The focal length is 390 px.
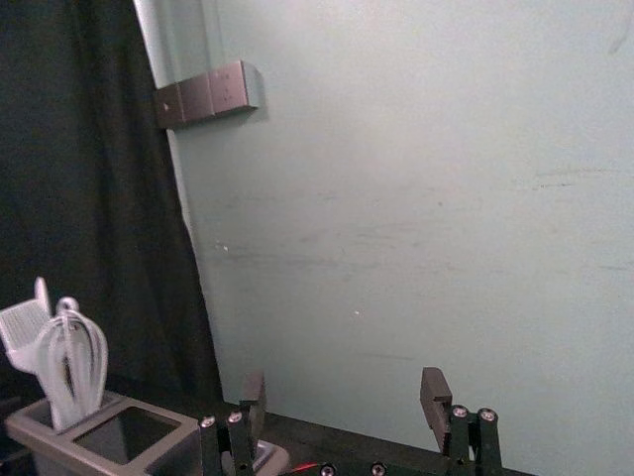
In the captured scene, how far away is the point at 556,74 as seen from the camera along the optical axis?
0.55m

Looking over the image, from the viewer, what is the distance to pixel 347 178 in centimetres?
73.7

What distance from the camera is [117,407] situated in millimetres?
300

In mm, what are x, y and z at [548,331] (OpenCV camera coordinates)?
(375, 150, 624)

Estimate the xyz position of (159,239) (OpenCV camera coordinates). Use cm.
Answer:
(-36.6, 0.2, 91.3)

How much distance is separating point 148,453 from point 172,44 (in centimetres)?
87.0

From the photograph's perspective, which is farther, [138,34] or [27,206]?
[138,34]

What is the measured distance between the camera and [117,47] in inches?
32.94

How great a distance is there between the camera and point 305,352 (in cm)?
86.7

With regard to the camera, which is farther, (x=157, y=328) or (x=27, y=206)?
(x=157, y=328)

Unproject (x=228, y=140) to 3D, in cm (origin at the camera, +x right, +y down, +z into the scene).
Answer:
(-19.2, -21.5, 85.2)

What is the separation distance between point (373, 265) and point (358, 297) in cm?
7.8

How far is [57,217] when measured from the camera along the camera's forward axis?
2.603ft

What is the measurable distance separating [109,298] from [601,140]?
0.96m

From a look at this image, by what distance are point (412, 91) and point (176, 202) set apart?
0.58 metres

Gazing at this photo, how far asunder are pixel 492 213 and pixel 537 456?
43.5 cm

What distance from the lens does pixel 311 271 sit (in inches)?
32.15

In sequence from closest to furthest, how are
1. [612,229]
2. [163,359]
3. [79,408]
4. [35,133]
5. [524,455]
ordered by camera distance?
[79,408]
[612,229]
[524,455]
[35,133]
[163,359]

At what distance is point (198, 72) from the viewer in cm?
84.5

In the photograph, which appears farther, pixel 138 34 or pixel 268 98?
pixel 138 34

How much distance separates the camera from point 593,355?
23.62 inches

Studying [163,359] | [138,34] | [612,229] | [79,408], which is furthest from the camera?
[163,359]

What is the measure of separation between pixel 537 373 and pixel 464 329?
0.13 meters
